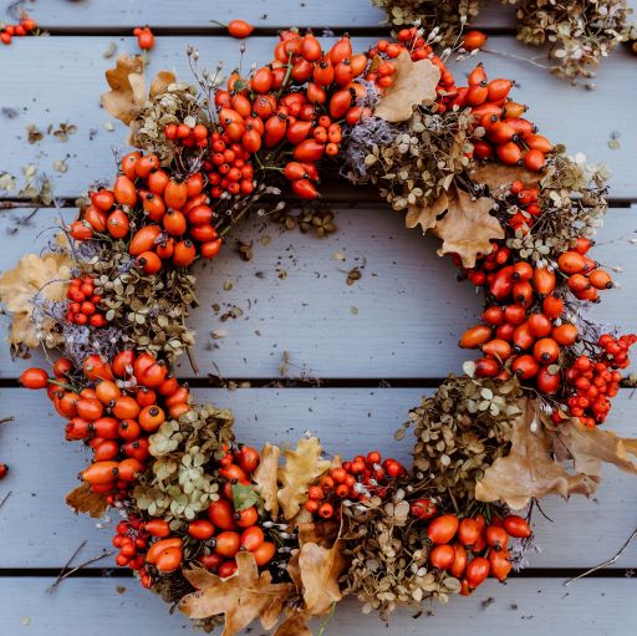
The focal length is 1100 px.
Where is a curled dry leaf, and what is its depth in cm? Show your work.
Position in the image: (300, 474)
Opposite edges: (284, 517), (315, 437)
Size in the image = √((315 − 284)² + (517 − 437)²) = 86 px
Real size ≈ 5.5 cm
Depth = focal length × real size ÷ size in the image = 1100 × 5.5 ÷ 86 = 70.3 cm
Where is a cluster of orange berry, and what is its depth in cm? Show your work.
Position in the image: (113, 411)
Opposite edges: (66, 359), (144, 467)
Size in the image = √((144 − 66)² + (467 − 359)²) = 133 px
Real size ≈ 8.4 cm
Depth = focal length × real size ÷ size in the image = 1100 × 8.4 ÷ 133 = 69.5 cm
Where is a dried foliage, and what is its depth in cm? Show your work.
Position in the image: (390, 558)
Opposite edges: (360, 502), (418, 609)
Size in the image = √((418 − 360)² + (609 − 502)²) = 122 px
Real size ≈ 7.6 cm
Depth = focal length × real size ÷ size in the image = 1100 × 7.6 ÷ 122 = 68.5 cm
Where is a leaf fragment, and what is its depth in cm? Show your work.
Position in the image: (408, 88)
Opposite edges: (385, 120), (428, 60)
Size in the image = √((428 − 385)² + (120 − 60)²) = 74 px
Real size ≈ 4.8 cm
Depth = focal length × real size ÷ size in the image = 1100 × 4.8 ÷ 74 = 71.4 cm
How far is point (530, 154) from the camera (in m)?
0.719
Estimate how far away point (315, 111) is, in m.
0.723
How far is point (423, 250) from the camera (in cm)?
78.8
